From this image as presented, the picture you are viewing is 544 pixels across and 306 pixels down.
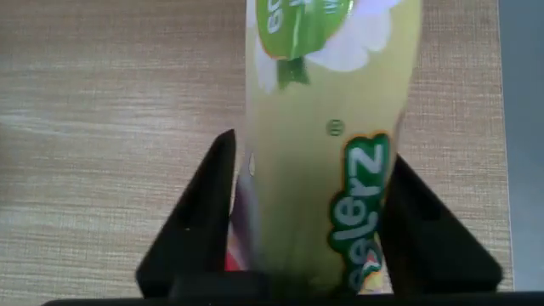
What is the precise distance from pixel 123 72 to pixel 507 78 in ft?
1.04

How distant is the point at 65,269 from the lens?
8.69 inches

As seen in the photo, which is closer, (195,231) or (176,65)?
(195,231)

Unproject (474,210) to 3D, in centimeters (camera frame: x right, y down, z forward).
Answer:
(15.5, 4.6, 20.5)

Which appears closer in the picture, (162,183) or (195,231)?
(195,231)

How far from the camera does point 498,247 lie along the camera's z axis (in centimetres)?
20.1

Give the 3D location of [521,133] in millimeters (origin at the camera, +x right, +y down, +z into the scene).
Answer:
(196, -13, 211)

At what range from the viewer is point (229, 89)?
0.748 ft

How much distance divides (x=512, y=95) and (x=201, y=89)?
25.0 cm

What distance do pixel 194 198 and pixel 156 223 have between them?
0.15 meters

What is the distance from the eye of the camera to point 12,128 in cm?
23.6

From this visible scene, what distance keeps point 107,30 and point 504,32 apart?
33.4 cm

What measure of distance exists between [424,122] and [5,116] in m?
0.35

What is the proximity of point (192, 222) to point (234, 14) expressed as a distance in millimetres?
206

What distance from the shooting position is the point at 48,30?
9.63 inches

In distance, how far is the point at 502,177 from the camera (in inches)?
8.16

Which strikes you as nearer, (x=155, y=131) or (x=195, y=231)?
(x=195, y=231)

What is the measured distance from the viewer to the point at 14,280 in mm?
222

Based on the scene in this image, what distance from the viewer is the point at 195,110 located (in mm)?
228

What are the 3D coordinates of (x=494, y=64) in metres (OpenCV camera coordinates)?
(0.180, -0.068, 0.217)

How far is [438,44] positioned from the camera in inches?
8.72
